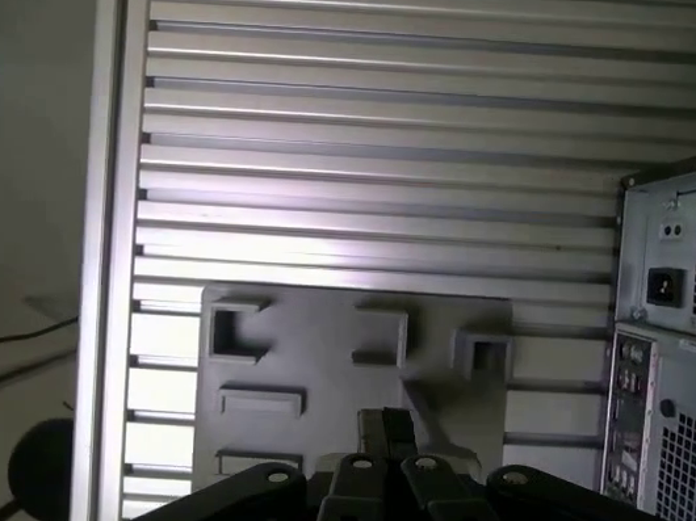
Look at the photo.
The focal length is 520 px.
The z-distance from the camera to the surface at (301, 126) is 14.4 in.
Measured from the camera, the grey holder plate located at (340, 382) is 14.1 in away.
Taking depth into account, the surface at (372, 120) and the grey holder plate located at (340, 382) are 7.3 in apart.
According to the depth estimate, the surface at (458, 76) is 14.3 in from the camera.
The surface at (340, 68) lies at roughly 14.3 in from the camera.
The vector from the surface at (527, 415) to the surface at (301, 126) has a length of 10.2 in.
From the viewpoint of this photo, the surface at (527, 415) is 14.5 in away.
